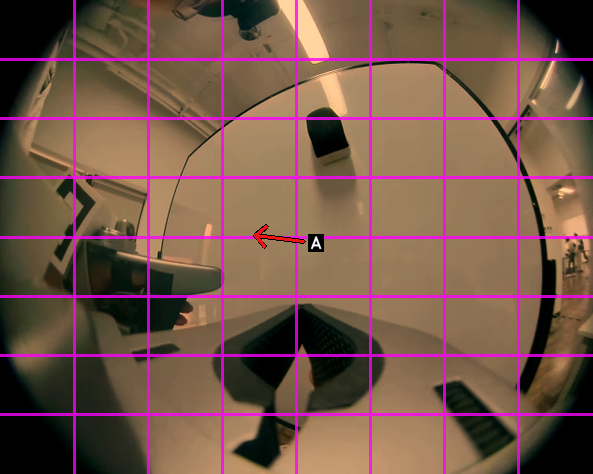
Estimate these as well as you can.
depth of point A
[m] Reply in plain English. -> I'd say 0.244 m.
